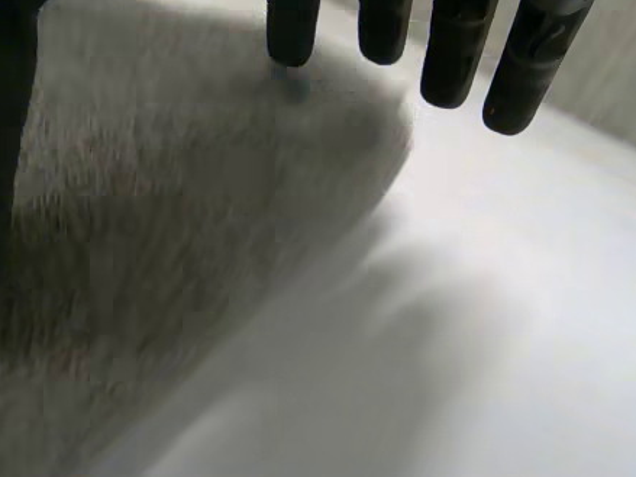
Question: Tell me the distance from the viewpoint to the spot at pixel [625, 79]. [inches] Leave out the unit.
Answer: 22.6

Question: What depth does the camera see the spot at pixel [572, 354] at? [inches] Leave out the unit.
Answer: 9.2

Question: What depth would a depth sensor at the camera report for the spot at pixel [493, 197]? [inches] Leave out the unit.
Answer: 13.4

